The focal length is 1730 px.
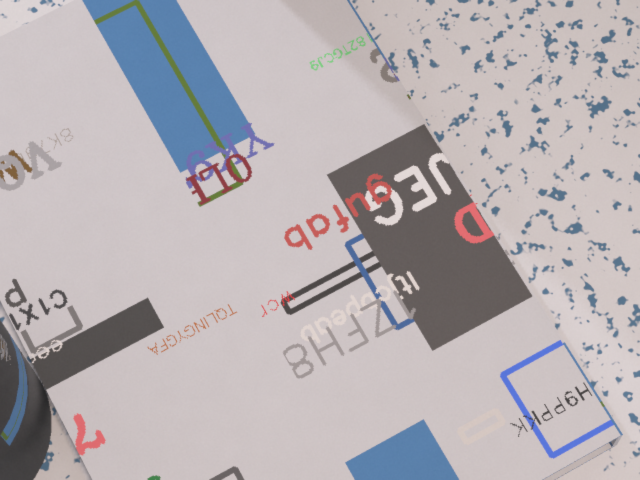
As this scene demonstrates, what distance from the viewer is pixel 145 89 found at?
57.3 cm

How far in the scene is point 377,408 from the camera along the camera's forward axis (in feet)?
1.753

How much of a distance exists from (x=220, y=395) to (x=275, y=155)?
0.082 meters

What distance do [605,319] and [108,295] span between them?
0.523 feet

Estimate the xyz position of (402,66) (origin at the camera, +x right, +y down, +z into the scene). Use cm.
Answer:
(2.8, -5.9, 59.0)

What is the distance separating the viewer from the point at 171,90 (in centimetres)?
57.3

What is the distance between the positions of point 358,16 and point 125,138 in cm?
8.8

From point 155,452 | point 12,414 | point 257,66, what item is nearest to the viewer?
point 12,414

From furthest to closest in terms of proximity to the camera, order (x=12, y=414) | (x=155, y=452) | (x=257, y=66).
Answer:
(x=257, y=66) > (x=155, y=452) > (x=12, y=414)

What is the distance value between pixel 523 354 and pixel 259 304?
3.31 inches

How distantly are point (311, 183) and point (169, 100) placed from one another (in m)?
0.056

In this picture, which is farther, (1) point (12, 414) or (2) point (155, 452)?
(2) point (155, 452)

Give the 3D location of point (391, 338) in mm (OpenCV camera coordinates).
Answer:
(22, 31, 542)

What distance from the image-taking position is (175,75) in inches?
22.62

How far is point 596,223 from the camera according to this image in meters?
0.569

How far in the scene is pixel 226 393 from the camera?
53.7 cm

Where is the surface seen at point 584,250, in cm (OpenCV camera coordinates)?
(8.6, 0.3, 56.6)

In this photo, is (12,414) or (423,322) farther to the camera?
(423,322)

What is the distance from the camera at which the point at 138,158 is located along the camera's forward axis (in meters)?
0.565

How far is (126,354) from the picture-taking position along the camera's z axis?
1.779 ft

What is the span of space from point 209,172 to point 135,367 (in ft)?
0.226

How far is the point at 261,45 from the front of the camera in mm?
578
